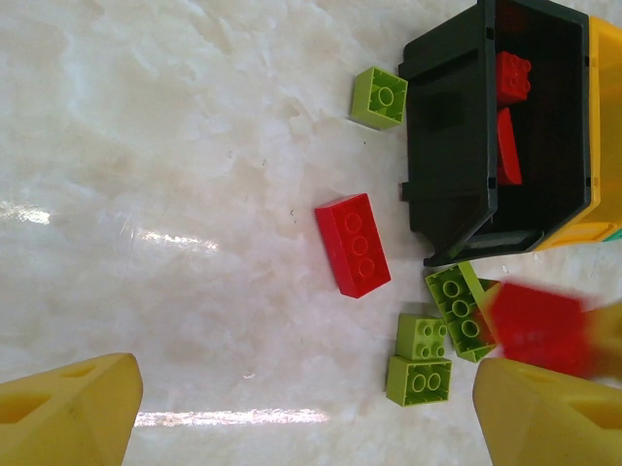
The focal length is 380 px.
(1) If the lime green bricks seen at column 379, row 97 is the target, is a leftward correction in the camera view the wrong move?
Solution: Yes.
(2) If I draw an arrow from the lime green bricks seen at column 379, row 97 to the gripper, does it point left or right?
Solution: Left.
